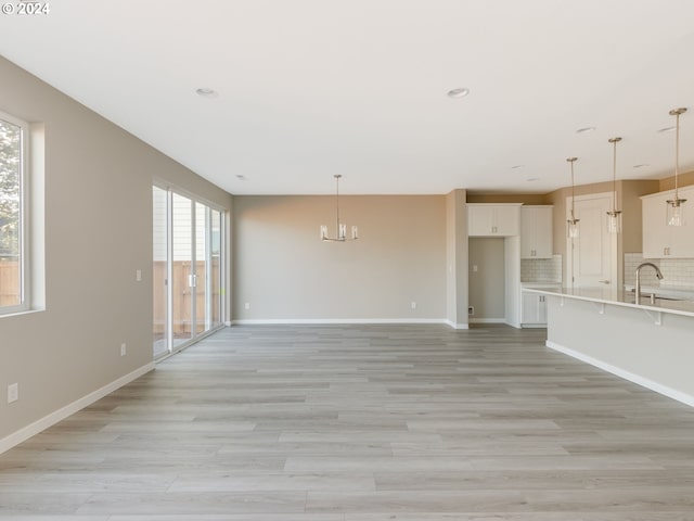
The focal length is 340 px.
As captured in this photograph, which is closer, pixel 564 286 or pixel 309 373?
pixel 309 373

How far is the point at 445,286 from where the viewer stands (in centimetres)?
730

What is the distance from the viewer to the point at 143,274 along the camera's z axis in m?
4.07

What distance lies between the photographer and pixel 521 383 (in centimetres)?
371

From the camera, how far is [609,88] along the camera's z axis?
2803 millimetres

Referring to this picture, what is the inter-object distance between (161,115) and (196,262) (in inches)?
107

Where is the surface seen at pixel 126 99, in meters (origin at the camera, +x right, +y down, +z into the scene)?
(-1.92, -1.40, 3.00)

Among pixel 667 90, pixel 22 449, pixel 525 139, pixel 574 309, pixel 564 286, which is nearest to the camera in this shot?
pixel 22 449

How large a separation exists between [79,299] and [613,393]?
512cm

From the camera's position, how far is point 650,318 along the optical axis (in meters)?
3.53

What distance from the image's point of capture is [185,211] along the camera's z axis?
5262mm

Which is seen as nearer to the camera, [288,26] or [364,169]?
[288,26]

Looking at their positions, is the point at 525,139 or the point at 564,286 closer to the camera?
the point at 525,139

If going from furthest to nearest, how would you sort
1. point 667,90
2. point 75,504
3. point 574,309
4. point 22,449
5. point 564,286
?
point 564,286, point 574,309, point 667,90, point 22,449, point 75,504

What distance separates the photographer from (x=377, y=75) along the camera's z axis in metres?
2.60

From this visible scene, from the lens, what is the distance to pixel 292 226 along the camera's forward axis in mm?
7293

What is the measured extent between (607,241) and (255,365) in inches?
242

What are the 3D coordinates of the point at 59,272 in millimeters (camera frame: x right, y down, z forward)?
(-2387, 103, 2859)

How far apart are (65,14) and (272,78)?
48.7 inches

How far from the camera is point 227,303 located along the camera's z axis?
23.2ft

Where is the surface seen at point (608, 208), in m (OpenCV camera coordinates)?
(4.59, -0.90, 6.05)

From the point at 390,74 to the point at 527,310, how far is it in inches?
226

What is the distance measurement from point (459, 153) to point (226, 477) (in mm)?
4255
